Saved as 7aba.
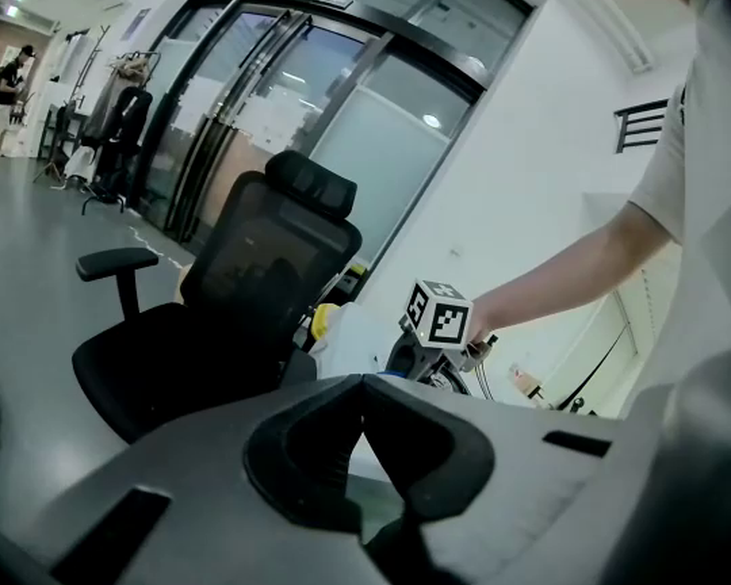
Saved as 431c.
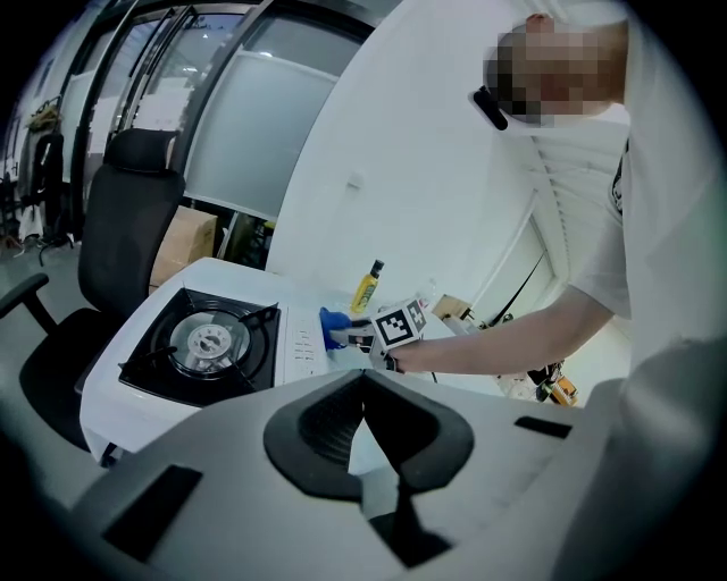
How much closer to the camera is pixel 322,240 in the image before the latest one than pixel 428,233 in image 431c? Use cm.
61.5 cm

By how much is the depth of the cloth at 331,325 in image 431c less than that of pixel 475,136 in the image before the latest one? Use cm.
67.2 cm

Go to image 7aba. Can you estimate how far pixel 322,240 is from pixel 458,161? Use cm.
108.7 cm

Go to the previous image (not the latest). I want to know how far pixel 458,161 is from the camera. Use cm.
110.8 cm

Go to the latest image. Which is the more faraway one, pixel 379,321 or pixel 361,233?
pixel 361,233

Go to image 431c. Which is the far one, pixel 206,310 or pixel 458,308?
pixel 458,308

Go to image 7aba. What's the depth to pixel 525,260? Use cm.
134.6 cm

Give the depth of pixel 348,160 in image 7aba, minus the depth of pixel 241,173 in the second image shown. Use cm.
39.0 cm

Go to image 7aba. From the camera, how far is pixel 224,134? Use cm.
118.7 cm

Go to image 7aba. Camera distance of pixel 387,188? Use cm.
146.5 cm

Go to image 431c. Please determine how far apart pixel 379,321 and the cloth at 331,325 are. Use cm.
12.8 cm

